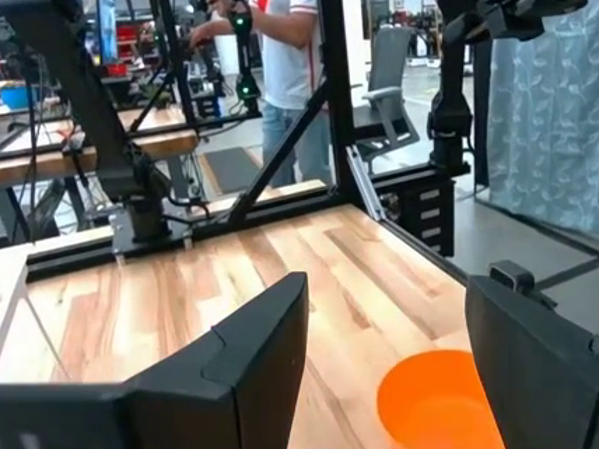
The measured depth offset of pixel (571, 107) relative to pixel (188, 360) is 6 ft.
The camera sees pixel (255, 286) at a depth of 2 ft.
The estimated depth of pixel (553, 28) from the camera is 7 ft.
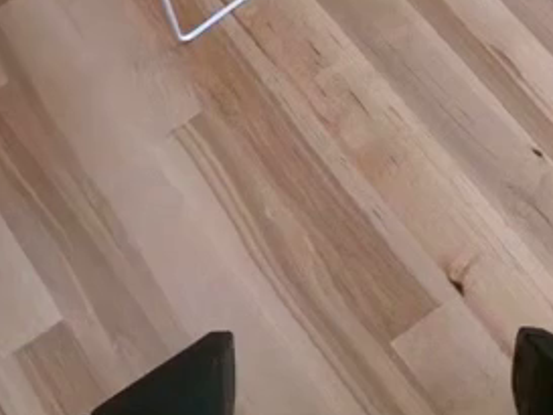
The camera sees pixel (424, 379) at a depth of 1 ft.
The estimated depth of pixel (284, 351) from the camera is 1 ft.
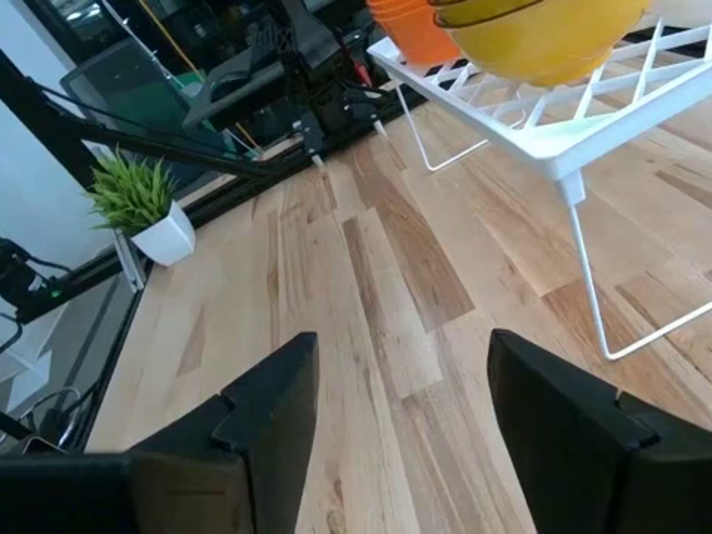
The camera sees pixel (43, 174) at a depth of 9 ft.
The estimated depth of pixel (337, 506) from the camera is 1 ft.
